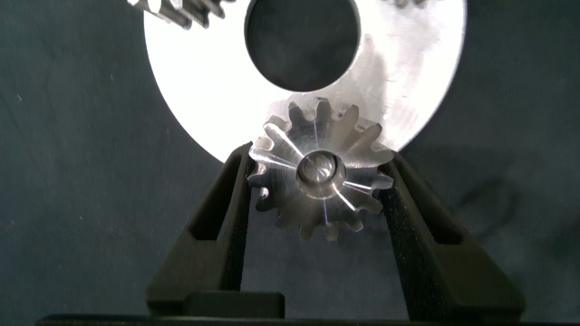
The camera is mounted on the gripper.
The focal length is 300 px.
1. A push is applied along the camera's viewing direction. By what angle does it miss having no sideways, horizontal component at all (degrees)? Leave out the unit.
13
